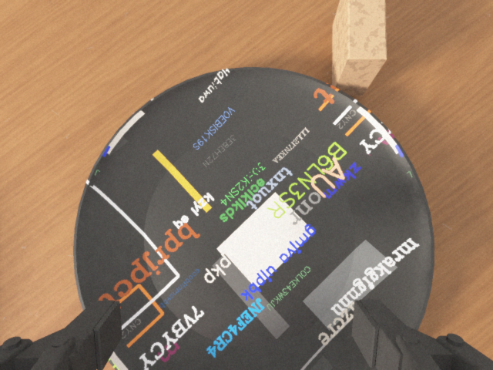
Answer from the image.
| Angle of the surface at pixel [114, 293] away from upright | 66 degrees |
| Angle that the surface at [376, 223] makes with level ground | 20 degrees |
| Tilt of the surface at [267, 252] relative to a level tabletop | 0 degrees |
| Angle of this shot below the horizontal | 79 degrees |
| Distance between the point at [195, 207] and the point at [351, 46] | 13 cm |
